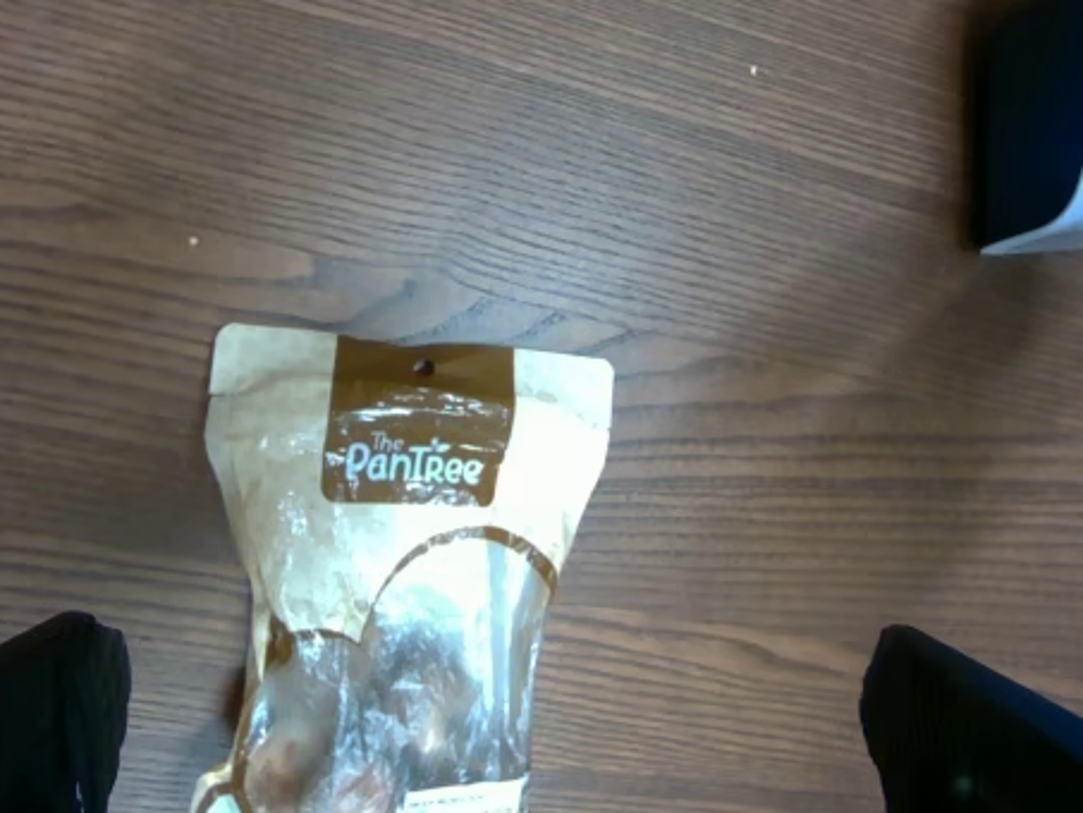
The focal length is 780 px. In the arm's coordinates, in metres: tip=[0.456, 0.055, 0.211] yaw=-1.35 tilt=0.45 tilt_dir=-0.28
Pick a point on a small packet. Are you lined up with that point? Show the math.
Small packet: at (407, 457)
Spot straight below the gripper: (363, 443)
Gap right in the picture ≈ 0.017 m
Gap up in the picture ≈ -0.006 m
Picture right, in the arm's axes = (cos(yaw), sin(yaw)) = (cos(-1.35), sin(-1.35)) = (0.219, -0.976)
Picture up, in the arm's axes = (-sin(yaw), cos(yaw)) = (0.976, 0.219)
Move = gap right · picture right + gap up · picture up = 0.017 · (0.219, -0.976) + (-0.006) · (0.976, 0.219) = (-0.002, -0.018) m
Goal = tip + move = (0.456, 0.055) + (-0.002, -0.018) = (0.454, 0.037) m
Length of the move = √((-0.002)² + (-0.018)²) = 0.018 m
Lined up (within 0.02 m)? 0.018 < 0.02, so yes
